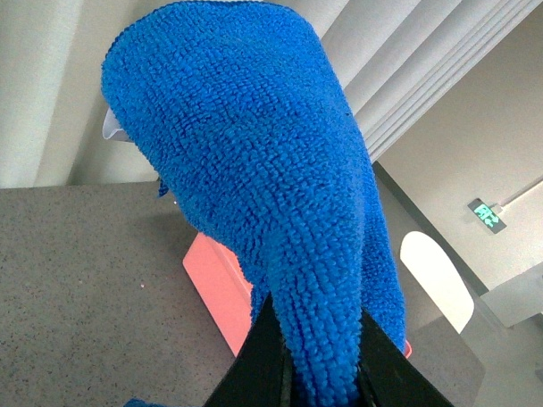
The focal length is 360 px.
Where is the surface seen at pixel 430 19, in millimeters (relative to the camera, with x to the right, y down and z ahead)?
(321, -372, 721)

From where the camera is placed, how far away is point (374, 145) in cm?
109.5

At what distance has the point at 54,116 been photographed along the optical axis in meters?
0.392

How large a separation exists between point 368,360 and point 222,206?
0.053 m

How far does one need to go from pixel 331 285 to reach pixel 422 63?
0.912 meters

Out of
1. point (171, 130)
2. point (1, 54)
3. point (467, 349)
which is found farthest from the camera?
point (467, 349)

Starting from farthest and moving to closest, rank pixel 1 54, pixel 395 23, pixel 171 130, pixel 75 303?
pixel 395 23, pixel 75 303, pixel 1 54, pixel 171 130

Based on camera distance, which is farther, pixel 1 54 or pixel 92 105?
pixel 92 105

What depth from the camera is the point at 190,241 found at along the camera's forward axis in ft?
1.932

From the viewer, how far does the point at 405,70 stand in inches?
34.05

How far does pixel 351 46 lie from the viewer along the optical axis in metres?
0.676

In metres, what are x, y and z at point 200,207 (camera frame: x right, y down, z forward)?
(-0.020, 0.001, 0.102)

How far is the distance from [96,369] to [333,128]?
15.40 inches

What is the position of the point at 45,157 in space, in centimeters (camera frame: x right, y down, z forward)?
(-28.1, -5.7, 44.0)

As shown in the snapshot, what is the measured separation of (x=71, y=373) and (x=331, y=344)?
0.391m

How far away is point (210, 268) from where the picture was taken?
49.6cm

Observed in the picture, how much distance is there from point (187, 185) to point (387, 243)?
0.255ft

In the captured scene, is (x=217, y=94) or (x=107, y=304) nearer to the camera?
(x=217, y=94)

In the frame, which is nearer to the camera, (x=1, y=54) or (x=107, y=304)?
(x=1, y=54)

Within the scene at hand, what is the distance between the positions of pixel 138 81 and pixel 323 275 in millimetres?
85

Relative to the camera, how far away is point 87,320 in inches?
15.91

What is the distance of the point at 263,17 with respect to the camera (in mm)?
139

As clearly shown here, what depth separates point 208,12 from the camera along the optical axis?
12.5cm
